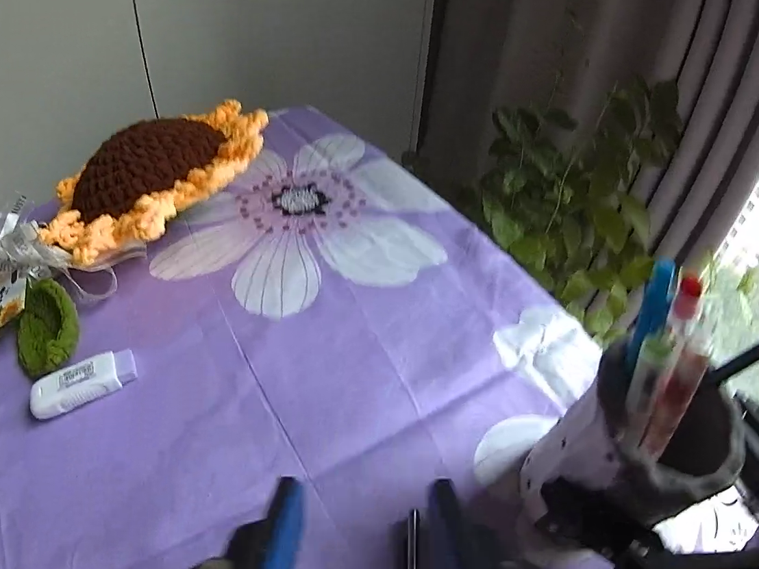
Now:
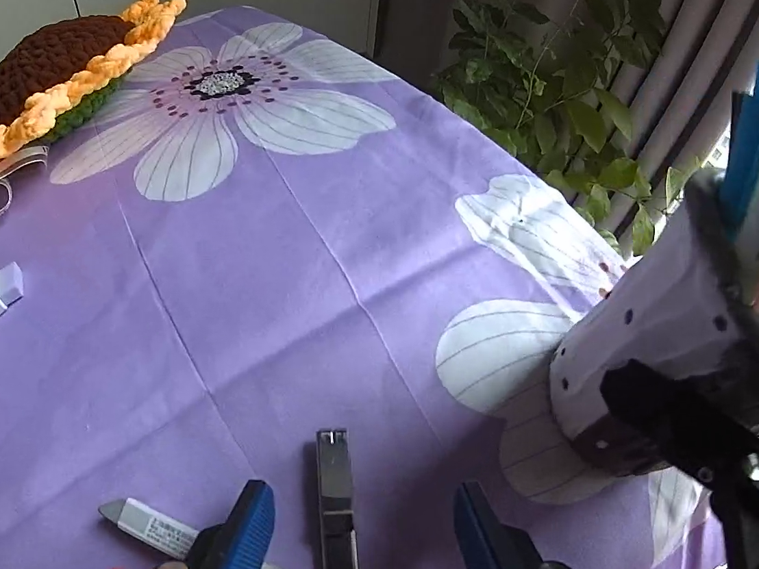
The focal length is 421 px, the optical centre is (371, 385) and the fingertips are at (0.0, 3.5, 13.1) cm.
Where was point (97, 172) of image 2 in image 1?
[196, 274]
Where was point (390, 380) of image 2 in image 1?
[441, 475]
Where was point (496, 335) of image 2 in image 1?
[517, 443]
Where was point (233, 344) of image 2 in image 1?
[328, 444]
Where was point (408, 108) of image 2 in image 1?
[457, 241]
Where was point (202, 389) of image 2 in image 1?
[305, 476]
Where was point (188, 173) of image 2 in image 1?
[280, 291]
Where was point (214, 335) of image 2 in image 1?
[314, 436]
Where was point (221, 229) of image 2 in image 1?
[313, 347]
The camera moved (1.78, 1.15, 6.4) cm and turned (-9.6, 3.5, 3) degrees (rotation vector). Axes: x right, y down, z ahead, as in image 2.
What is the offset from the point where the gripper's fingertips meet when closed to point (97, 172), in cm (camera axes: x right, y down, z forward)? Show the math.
Match in image 1: (196, 274)
Lens distortion: too large to triangulate
Depth ~ 19.1 cm
Right of the camera ~ -16.6 cm
Down from the camera ~ -12.9 cm
From the fingertips = (right, down, depth) - fingertips = (-16.6, -12.9, 19.1) - (0.0, 3.5, 13.1) = (-16.6, -16.4, 6.0) cm
Between the fingers? no
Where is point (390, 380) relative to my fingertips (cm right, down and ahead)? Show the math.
Match in image 1: (441, 475)
Lens distortion: too large to triangulate
Depth ~ 15.6 cm
Right of the camera = (x - centre x) * depth / focal length = (390 - 371) * 15.6 / 421 = 0.7 cm
Down from the camera = (y - centre y) * depth / focal length = (380 - 385) * 15.6 / 421 = -0.2 cm
From the fingertips = (right, down, depth) - fingertips = (0.7, -0.2, 15.6) - (0.0, 3.5, 13.1) = (0.7, -3.7, 2.5) cm
Between the fingers? no
